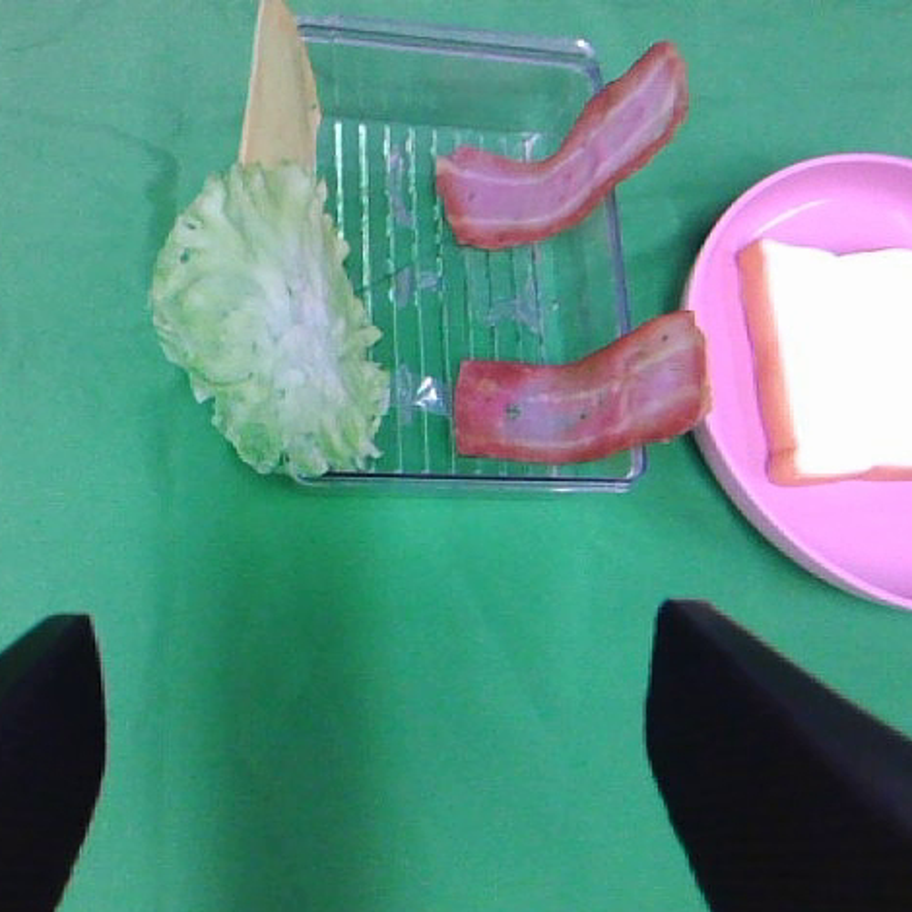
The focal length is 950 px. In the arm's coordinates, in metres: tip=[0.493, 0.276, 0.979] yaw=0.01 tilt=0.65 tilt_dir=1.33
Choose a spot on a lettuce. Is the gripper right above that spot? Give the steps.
Lettuce: at (268, 321)
Spot straight below the gripper: (234, 676)
Gap right in the image ≈ 0.003 m
Gap up in the image ≈ 0.118 m
Image right, in the arm's axes = (cos(yaw), sin(yaw)) = (cos(0.01), sin(0.01)) = (1.000, 0.010)
Image up, in the arm's axes = (-sin(yaw), cos(yaw)) = (-0.010, 1.000)
Move = gap right * image right + gap up * image up = 0.003 * (1.000, 0.010) + 0.118 * (-0.010, 1.000) = (0.002, 0.118) m
Target = tip + move = (0.493, 0.276) + (0.002, 0.118) = (0.495, 0.394) m
Distance to move = sqrt(0.002^2 + 0.118^2) = 0.118 m
Lined up (within 0.02 m)? 0.118 >= 0.02, so no
